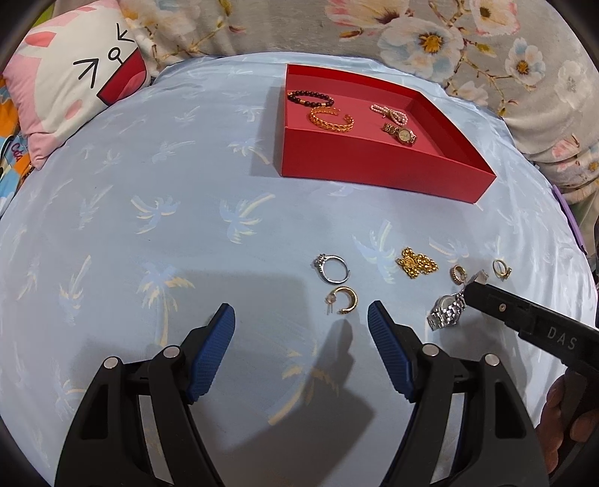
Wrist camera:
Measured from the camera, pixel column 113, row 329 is 10.6 cm away.
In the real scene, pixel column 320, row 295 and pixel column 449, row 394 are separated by 10.1 cm, point to point.
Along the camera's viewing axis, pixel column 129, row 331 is 10.8 cm out.
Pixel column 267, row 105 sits 28.4 cm from the camera.
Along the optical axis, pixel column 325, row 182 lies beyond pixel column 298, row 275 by 5.3 cm.
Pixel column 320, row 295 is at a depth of 14.2 cm.
